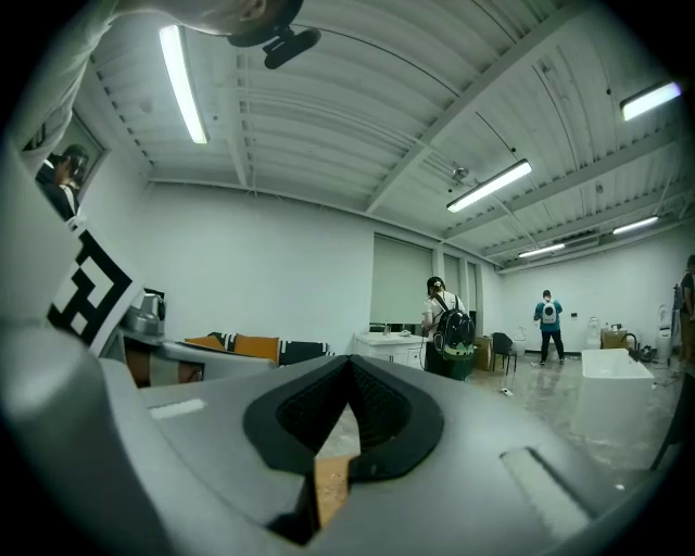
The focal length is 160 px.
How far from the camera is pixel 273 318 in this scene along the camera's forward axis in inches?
76.87

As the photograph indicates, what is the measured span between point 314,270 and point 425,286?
214.9 centimetres

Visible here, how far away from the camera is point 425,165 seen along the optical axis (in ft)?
5.342

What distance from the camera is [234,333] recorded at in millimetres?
1748

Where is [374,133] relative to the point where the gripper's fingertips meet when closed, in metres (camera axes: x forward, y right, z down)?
(1.224, 0.256, -1.473)

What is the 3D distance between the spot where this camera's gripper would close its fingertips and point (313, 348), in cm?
214.5

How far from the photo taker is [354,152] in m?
1.602

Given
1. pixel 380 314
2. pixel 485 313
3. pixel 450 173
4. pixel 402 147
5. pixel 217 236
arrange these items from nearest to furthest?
pixel 402 147
pixel 450 173
pixel 217 236
pixel 380 314
pixel 485 313

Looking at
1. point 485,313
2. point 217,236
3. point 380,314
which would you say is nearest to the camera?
point 217,236

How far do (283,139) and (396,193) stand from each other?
1.644m

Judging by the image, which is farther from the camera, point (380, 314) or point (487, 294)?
point (487, 294)

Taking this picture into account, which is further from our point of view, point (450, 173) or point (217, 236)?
point (217, 236)

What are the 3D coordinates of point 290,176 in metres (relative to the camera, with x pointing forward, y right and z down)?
(2.018, -0.820, -1.373)

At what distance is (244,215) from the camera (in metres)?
2.059

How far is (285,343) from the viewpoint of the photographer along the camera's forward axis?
6.225ft

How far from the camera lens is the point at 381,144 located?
146.1cm

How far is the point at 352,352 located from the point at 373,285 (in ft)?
3.583

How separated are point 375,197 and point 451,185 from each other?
3.501 ft

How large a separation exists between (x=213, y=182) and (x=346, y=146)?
1.944 metres

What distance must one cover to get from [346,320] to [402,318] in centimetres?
108.0

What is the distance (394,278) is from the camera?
2.823m

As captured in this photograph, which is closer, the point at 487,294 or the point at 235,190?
the point at 235,190

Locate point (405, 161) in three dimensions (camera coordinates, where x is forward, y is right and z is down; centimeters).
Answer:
(152.0, 61.0, -123.2)

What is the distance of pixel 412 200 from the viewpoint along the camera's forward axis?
2309 millimetres

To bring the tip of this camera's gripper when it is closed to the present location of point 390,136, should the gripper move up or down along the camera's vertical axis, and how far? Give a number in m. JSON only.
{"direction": "up", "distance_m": 1.455}

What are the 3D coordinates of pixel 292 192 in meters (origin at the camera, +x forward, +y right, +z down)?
(2.140, -0.811, -1.177)

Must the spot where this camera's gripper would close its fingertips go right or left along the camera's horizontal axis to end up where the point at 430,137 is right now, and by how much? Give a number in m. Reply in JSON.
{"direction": "right", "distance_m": 0.744}
